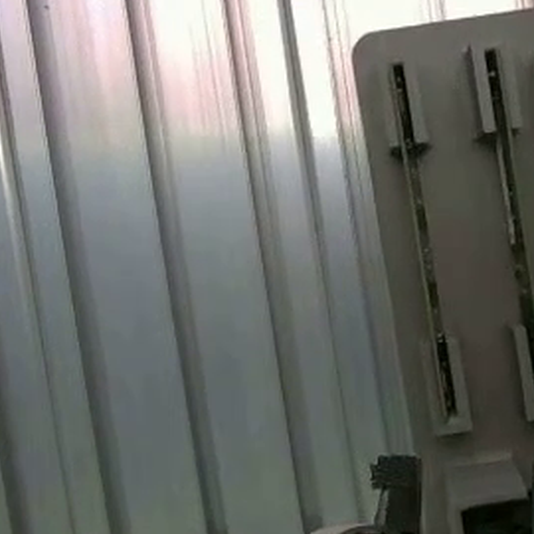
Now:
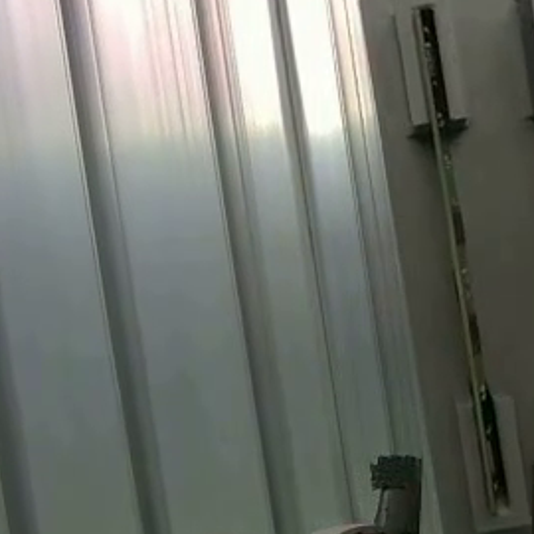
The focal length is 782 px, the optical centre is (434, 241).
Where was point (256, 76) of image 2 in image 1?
[276, 107]
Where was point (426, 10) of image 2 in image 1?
[397, 66]
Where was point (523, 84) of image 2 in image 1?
[469, 115]
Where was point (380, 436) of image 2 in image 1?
[368, 371]
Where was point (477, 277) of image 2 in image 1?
[436, 255]
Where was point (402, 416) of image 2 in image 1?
[382, 357]
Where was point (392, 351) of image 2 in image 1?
[375, 309]
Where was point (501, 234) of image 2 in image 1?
[453, 223]
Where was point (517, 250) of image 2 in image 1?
[465, 235]
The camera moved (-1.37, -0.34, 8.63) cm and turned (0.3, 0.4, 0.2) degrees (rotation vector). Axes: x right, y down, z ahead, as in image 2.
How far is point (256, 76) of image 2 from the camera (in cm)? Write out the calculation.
Match in image 1: (276, 107)
Lens distortion: small
Corrected for the turn = (276, 107) rotated by (-0.3, -0.4, -0.2) degrees = (270, 112)
Disparity in y = 112 - 76 = 36 px
Pixels from centre = 112 - 241 = -129 px
Depth = (focal length · move down - pixels from centre · move ahead) / disparity = (782 · (-0.34) - (-129) · 8.63) / 36 = (-265.88 - (-1113.27)) / 36 = 847.39 / 36 = 23.5 cm
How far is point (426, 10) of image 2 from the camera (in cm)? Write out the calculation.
Match in image 1: (397, 66)
Lens distortion: small
Corrected for the turn = (397, 66) rotated by (-0.3, -0.4, -0.2) degrees = (391, 70)
Disparity in y = 70 - 10 = 60 px
Pixels from centre = 70 - 241 = -171 px
Depth = (focal length · move down - pixels from centre · move ahead) / disparity = (782 · (-0.34) - (-171) · 8.63) / 60 = (-265.88 - (-1475.73)) / 60 = 1209.85 / 60 = 20.2 cm
